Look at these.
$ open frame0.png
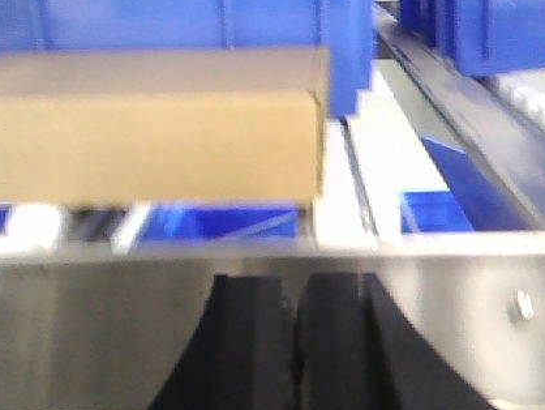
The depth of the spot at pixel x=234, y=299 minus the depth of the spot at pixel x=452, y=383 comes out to 0.022 m.
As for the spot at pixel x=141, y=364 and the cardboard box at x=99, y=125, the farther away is the cardboard box at x=99, y=125.
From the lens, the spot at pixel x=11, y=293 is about 0.245 m away.
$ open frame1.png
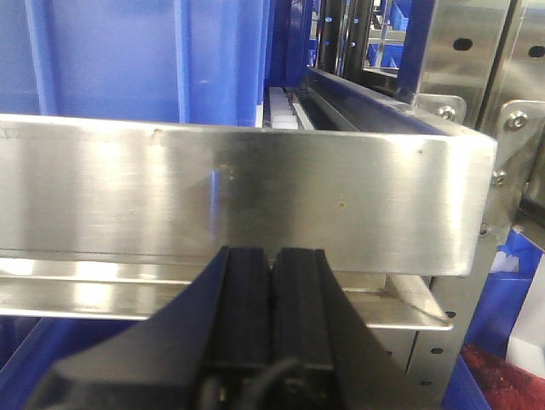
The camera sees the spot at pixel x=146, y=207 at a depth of 0.204 m.
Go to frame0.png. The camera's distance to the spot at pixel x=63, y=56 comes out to 0.426 m.
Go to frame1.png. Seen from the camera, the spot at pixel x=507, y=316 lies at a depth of 0.897 m.
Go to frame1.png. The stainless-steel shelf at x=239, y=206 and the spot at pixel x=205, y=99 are 0.059 m apart.
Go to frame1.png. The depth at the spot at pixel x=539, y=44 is 0.294 m.
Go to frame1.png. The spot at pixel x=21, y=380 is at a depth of 0.621 m.
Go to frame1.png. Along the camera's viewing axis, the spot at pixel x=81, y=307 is 0.229 m out.
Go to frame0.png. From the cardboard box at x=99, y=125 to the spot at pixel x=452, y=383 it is 0.252 m.
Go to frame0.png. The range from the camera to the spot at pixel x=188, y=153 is 0.301 m.
